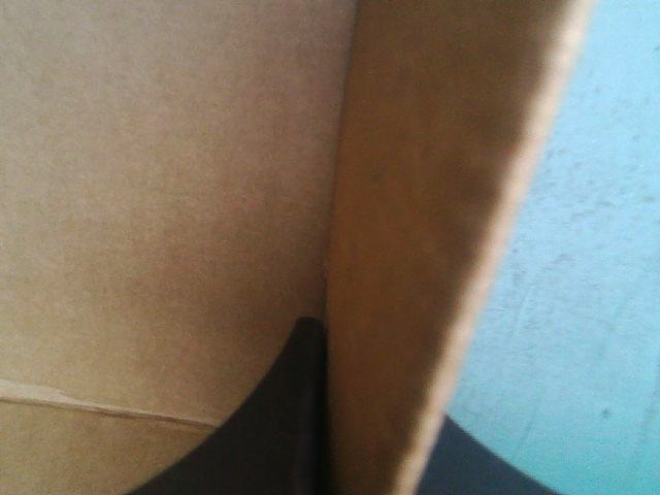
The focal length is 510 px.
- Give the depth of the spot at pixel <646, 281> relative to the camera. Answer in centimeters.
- Roughly 23.4 cm.
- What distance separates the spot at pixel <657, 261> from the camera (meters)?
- That's 0.234 m.
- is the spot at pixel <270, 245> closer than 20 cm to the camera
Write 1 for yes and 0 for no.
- 1
